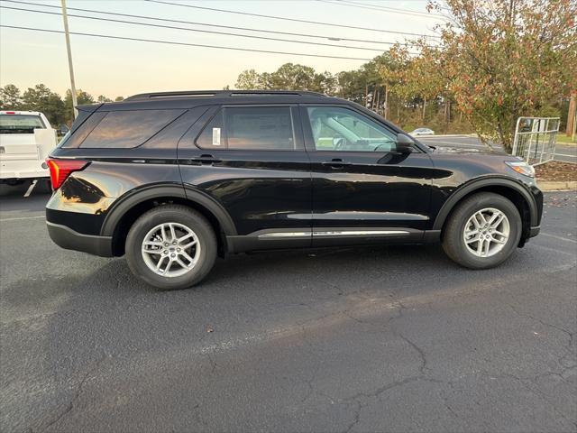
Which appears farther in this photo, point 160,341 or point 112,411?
point 160,341

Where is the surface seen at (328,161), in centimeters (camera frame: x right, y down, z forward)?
(38, -51, 372)

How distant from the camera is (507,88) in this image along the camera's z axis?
30.2ft

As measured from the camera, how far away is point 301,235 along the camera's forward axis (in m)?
3.78

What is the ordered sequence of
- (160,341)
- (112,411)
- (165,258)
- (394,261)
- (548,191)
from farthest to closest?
(548,191) > (394,261) > (165,258) > (160,341) > (112,411)

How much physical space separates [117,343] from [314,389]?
4.89 ft

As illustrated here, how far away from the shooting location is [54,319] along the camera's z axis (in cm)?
322

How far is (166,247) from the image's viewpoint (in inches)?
145

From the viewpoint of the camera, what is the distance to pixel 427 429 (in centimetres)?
201

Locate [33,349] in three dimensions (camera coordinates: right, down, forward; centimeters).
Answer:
(-179, 94, 279)

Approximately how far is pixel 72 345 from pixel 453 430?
2.53 m

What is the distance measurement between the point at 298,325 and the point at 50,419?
1668mm

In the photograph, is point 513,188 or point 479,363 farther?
point 513,188

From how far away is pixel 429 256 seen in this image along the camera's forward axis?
4.53 m

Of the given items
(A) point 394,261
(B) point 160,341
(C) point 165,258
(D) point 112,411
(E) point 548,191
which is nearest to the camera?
(D) point 112,411

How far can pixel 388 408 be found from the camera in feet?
7.12

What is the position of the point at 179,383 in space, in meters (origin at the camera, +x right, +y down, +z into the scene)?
(-0.66, 1.01, 2.40)

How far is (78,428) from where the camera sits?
2.06 metres

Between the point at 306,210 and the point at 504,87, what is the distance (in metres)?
7.81

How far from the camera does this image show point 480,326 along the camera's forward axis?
2.99 meters

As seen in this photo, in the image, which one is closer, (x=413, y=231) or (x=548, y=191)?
(x=413, y=231)

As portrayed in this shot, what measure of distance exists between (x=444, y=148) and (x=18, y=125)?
1068cm

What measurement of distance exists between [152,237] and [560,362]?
3300 mm
